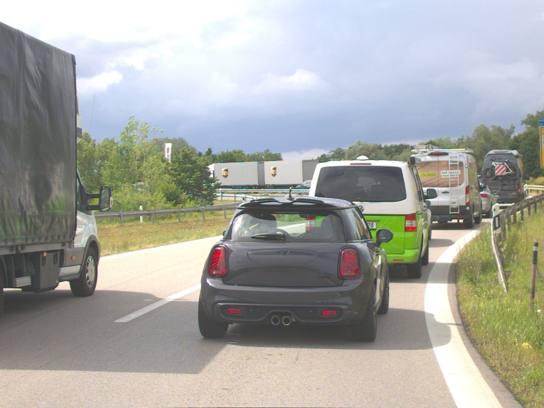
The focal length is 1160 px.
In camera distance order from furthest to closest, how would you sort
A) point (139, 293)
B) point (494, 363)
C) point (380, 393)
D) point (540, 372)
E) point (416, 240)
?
point (416, 240) → point (139, 293) → point (494, 363) → point (540, 372) → point (380, 393)

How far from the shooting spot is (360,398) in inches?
331

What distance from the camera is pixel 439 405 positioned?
26.9ft

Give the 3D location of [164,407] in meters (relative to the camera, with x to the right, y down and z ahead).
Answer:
(-0.76, 1.43, 8.26)

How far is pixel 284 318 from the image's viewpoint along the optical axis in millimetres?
11418

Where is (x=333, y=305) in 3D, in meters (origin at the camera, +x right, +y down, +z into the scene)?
(0.57, 0.94, 10.80)

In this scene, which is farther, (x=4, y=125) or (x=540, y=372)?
(x=4, y=125)

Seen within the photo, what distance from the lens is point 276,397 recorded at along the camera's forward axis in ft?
27.9

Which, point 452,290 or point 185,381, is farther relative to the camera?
point 452,290

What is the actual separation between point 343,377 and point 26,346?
11.3 ft

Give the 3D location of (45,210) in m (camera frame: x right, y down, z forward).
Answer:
(-2.51, 0.07, 12.86)

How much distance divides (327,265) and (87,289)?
5.56m

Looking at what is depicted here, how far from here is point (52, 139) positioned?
13.2 meters

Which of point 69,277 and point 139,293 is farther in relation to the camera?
point 139,293

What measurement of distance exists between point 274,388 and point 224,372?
33.7 inches

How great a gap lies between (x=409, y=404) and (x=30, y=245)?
5897mm

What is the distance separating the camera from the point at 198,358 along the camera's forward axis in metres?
10.6

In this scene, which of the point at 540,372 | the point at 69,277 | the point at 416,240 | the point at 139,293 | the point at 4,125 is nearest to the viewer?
the point at 540,372

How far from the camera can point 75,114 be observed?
15.0 meters

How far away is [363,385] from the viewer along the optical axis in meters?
9.07

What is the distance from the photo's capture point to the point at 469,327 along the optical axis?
41.8ft

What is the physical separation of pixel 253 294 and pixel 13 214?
9.87ft

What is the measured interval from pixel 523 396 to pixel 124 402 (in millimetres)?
2981
